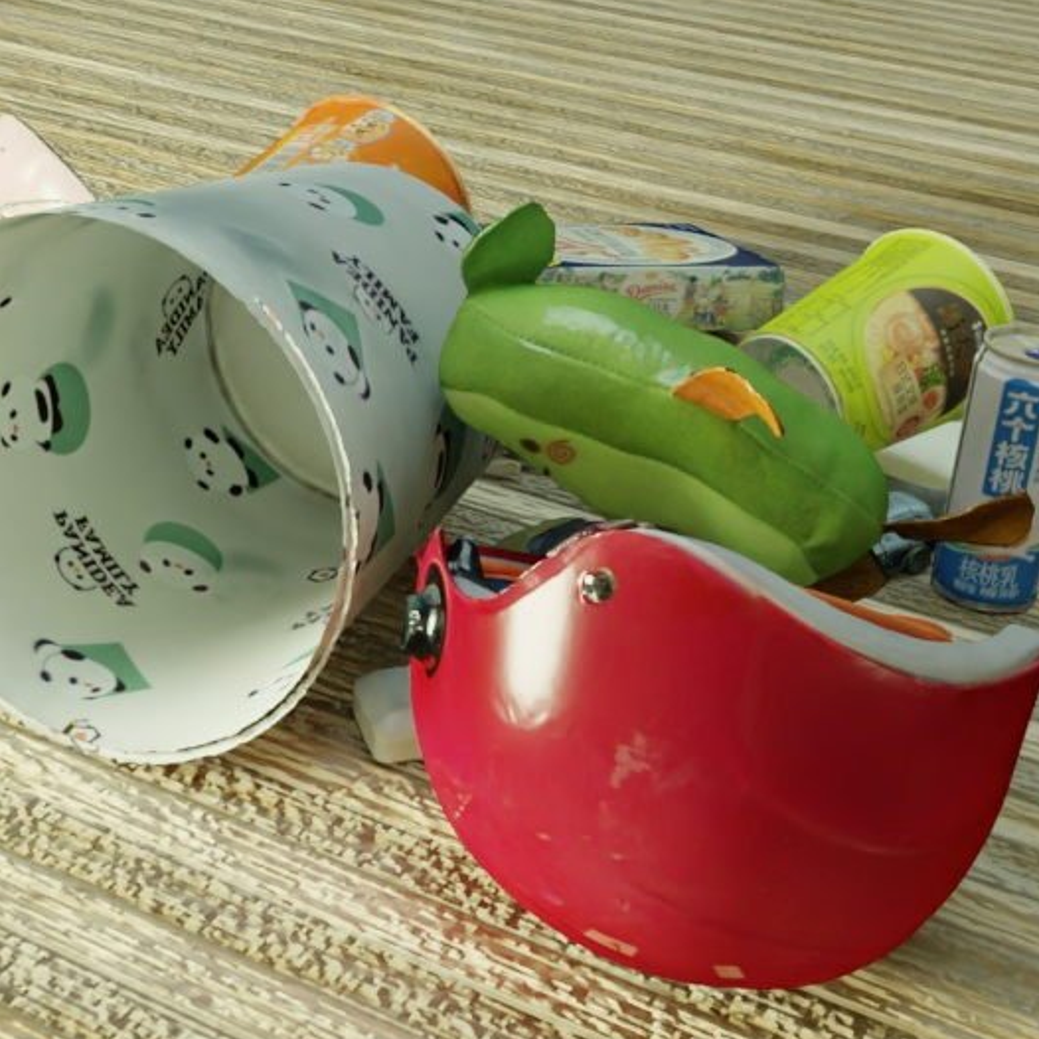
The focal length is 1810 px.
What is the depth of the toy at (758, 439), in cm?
74.5
